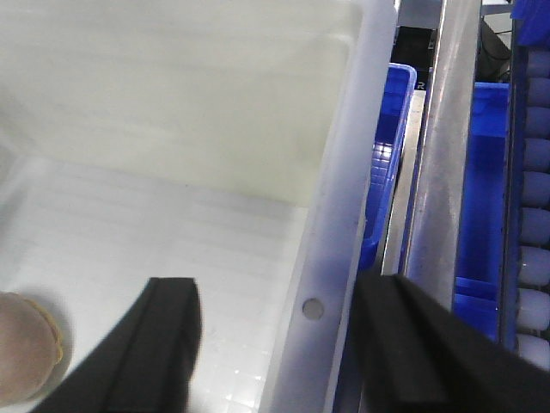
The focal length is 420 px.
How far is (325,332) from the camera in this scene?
0.431ft

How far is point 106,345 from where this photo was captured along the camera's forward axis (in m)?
0.09

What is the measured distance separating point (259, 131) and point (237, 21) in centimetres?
9.3

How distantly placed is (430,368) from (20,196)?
46.4 cm

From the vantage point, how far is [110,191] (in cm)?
42.6

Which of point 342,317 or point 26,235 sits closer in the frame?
point 342,317

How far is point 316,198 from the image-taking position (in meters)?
0.16

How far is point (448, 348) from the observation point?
0.08m

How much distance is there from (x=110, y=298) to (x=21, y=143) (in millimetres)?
186

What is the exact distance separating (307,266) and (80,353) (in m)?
0.29

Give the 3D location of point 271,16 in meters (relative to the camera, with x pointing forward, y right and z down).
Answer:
(0.214, -0.002, -0.089)

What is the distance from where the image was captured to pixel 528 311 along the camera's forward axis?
33.2 cm

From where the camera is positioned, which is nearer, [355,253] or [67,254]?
[355,253]

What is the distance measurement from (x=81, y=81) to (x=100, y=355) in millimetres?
270

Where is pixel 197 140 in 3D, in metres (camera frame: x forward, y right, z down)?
(0.336, -0.062, -0.042)

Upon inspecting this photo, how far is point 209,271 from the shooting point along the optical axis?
37.5 cm

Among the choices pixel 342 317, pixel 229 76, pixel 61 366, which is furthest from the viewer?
pixel 61 366

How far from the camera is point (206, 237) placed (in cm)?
39.0

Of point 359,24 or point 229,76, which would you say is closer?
point 359,24

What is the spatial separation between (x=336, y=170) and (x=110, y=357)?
0.10 m

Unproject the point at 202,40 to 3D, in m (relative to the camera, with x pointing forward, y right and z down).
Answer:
(0.240, -0.041, -0.086)

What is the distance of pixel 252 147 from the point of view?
1.061 feet

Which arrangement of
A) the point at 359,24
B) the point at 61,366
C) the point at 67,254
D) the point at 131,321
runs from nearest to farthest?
the point at 131,321
the point at 359,24
the point at 61,366
the point at 67,254
